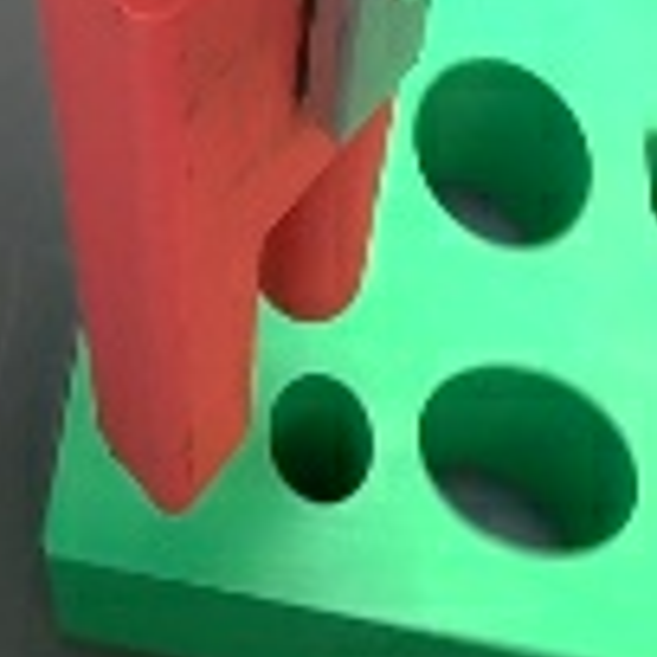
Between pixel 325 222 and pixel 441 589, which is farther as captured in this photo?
pixel 441 589

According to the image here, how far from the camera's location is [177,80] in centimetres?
11.5

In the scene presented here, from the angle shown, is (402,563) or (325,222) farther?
(402,563)

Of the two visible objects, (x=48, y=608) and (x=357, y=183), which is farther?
(x=48, y=608)

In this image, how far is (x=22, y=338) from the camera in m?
0.31

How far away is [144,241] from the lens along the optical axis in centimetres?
13.4

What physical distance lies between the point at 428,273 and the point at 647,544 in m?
0.07

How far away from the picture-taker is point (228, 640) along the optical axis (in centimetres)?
26.5

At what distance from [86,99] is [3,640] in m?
0.18

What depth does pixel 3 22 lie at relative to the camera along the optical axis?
0.35 meters

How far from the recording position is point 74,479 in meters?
0.24

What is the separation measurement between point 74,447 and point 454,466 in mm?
119

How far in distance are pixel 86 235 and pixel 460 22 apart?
198mm

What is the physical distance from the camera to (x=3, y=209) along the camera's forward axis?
0.32m

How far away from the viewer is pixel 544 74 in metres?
0.32

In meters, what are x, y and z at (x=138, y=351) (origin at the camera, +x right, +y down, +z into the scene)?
(-0.030, 0.003, 0.155)

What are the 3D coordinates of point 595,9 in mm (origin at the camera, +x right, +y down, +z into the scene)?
(85, -77, 329)
